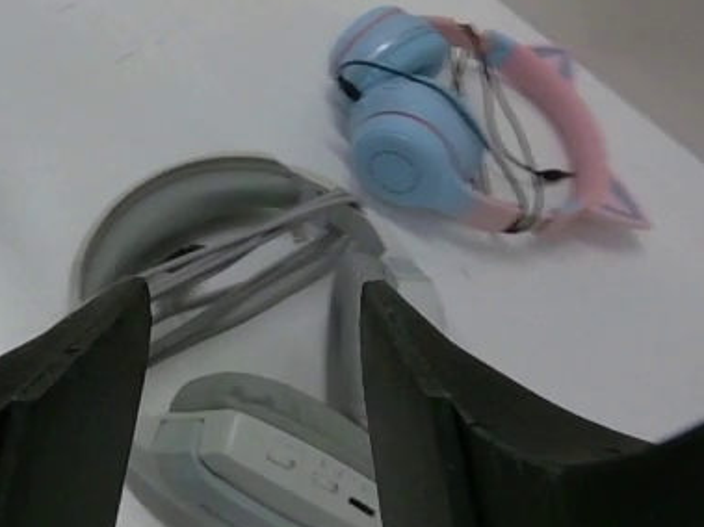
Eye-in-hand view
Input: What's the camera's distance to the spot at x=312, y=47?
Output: 55 cm.
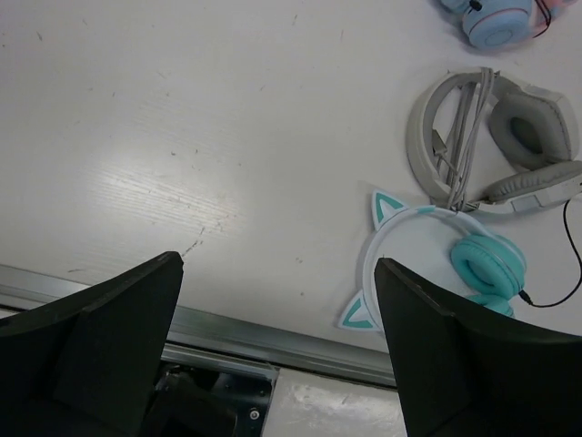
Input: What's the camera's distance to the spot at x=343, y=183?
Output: 45 cm.
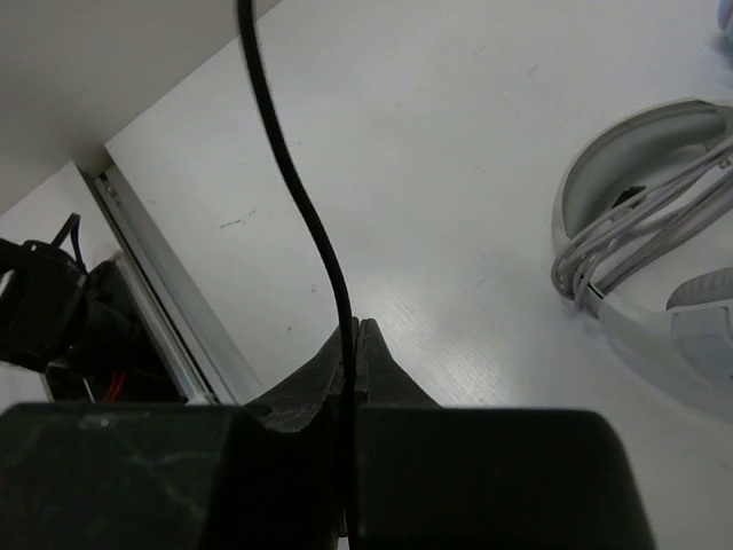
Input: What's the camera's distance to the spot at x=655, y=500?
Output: 26 cm.
